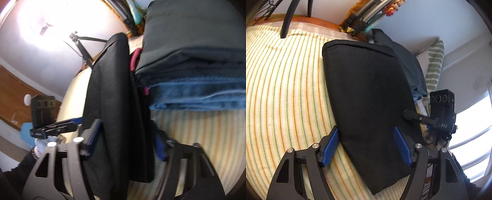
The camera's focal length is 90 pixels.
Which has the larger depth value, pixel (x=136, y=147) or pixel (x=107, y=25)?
pixel (x=107, y=25)
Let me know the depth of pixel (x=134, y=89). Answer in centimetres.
9.8 centimetres
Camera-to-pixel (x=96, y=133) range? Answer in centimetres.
9.0 centimetres
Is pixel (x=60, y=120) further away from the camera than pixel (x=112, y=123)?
yes
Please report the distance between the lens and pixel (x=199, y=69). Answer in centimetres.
5.5 centimetres
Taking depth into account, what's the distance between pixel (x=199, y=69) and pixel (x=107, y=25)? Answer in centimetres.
39.3 centimetres
